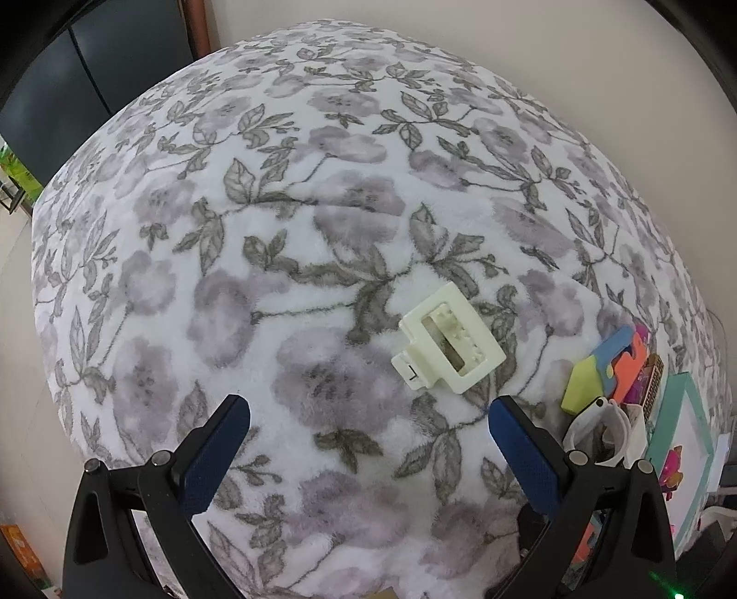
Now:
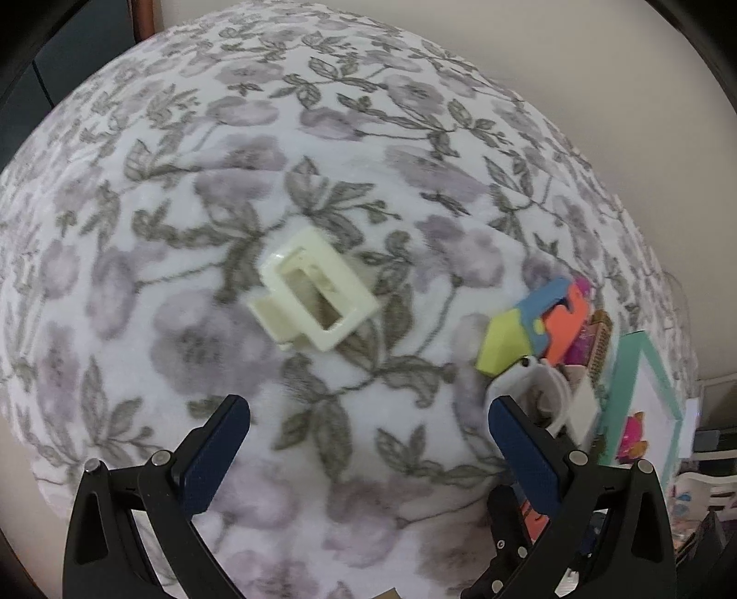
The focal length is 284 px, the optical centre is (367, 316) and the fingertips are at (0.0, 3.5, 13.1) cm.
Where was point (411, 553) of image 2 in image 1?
[489, 565]
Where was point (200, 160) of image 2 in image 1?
[315, 193]
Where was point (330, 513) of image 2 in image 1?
[435, 531]
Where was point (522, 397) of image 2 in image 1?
[592, 431]
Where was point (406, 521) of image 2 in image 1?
[492, 537]
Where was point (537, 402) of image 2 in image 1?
[602, 435]
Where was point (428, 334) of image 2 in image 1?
[527, 377]
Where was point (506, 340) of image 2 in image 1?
[586, 383]
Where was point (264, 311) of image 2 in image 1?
[413, 358]
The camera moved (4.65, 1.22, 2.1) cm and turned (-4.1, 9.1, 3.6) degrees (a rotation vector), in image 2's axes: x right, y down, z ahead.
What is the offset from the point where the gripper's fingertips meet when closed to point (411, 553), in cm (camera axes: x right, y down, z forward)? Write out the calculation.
In image 1: (489, 565)
Lens distortion: too large to triangulate
Depth by eye: about 12.8 cm
Right of the camera: about 2.7 cm
Down from the camera: about 14.6 cm
Offset = (right, down, depth) - fingertips = (2.7, 14.6, 12.8) - (0.0, 3.5, 13.1) = (2.7, 11.1, -0.3) cm
Between the fingers? no
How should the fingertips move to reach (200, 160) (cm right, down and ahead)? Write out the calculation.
In image 1: (315, 193)
Lens distortion: too large to triangulate
Depth by eye: about 15.4 cm
Right of the camera: about -12.0 cm
Down from the camera: about -11.2 cm
Offset = (right, down, depth) - fingertips = (-12.0, -11.2, 15.4) - (0.0, 3.5, 13.1) = (-12.0, -14.7, 2.3) cm
Between the fingers? no
